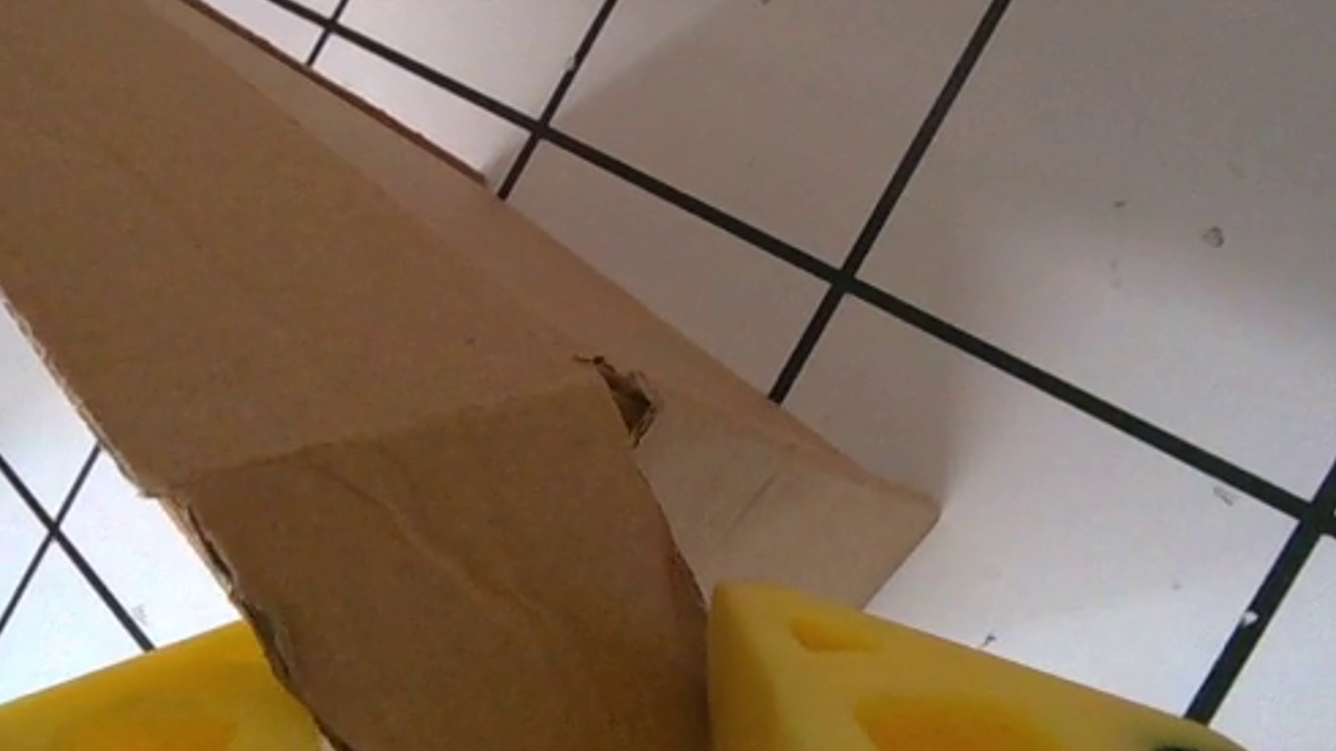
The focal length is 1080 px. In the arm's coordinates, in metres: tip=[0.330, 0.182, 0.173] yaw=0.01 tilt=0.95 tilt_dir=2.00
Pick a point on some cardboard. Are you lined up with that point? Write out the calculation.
Cardboard: at (453, 469)
Spot straight below the gripper: (540, 644)
Gap right in the image ≈ 0.001 m
Gap up in the image ≈ 0.013 m
Image right, in the arm's axes = (cos(yaw), sin(yaw)) = (cos(0.01), sin(0.01)) = (1.000, 0.010)
Image up, in the arm's axes = (-sin(yaw), cos(yaw)) = (-0.010, 1.000)
Move = gap right * image right + gap up * image up = 0.001 * (1.000, 0.010) + 0.013 * (-0.010, 1.000) = (0.001, 0.013) m
Goal = tip + move = (0.330, 0.182) + (0.001, 0.013) = (0.331, 0.195) m
Distance to move = sqrt(0.001^2 + 0.013^2) = 0.013 m
Lined up (within 0.02 m)? 0.013 < 0.02, so yes
